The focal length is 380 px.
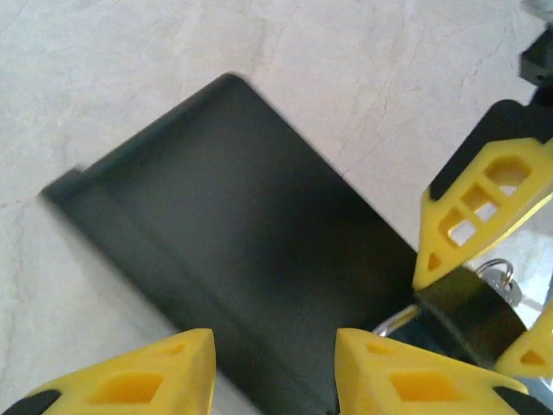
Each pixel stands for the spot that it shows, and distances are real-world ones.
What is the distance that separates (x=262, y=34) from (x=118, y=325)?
289 mm

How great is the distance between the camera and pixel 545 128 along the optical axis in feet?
0.360

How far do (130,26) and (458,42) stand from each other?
0.368 metres

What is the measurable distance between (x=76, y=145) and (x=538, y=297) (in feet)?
1.491

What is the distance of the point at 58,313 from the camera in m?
0.261

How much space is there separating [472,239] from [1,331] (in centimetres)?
28.4

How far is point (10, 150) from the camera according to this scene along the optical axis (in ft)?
0.912

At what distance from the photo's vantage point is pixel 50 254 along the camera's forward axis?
269mm

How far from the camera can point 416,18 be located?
1.450 feet

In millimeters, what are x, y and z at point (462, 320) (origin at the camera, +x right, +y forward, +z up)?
(61, 125, -37)

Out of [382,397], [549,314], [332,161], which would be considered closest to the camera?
[382,397]

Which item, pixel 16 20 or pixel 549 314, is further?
pixel 16 20

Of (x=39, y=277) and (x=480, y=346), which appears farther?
(x=39, y=277)

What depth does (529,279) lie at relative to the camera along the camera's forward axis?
392 millimetres

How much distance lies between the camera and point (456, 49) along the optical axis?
17.66 inches

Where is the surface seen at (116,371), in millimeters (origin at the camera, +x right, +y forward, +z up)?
(-29, 69, -30)

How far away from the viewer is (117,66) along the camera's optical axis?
1.046 feet
